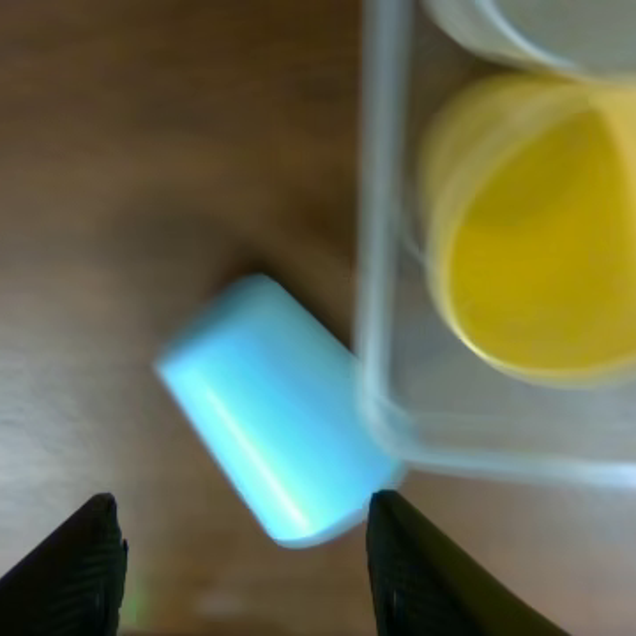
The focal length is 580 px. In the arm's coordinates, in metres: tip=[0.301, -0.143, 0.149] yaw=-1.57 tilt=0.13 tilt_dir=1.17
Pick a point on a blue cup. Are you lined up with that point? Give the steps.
Blue cup: pixel (255, 368)
Where the gripper would land: (295, 251)
Offset right in the picture ~ -0.011 m
Offset up in the picture ~ -0.026 m
Picture right, in the arm's axes = (cos(yaw), sin(yaw)) = (cos(-1.57), sin(-1.57)) = (0.001, -1.000)
Picture up, in the arm's axes = (-sin(yaw), cos(yaw)) = (1.000, 0.001)
Move = offset right * picture right + offset up * picture up = -0.011 * (0.001, -1.000) + (-0.026) * (1.000, 0.001) = (-0.026, 0.011) m
Goal = tip + move = (0.301, -0.143) + (-0.026, 0.011) = (0.275, -0.132) m
Distance to move = sqrt((-0.026)**2 + 0.011**2) = 0.028 m
Lined up (within 0.02 m)? 0.028 >= 0.02, so no
